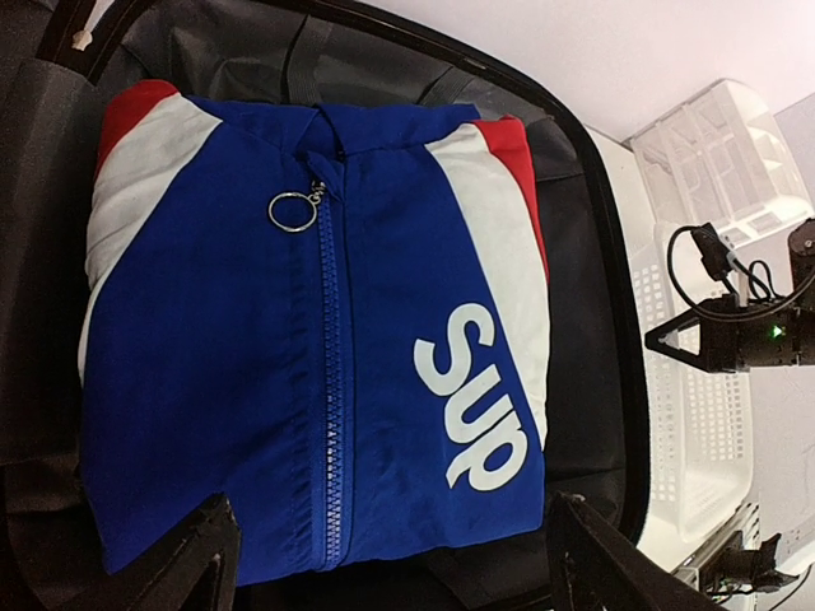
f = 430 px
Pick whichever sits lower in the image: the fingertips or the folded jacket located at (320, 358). the fingertips
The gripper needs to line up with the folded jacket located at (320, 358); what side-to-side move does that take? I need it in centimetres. 2.9 centimetres left
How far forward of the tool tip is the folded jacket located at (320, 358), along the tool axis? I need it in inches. approx. 3.0 inches
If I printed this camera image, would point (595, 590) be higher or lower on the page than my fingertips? lower
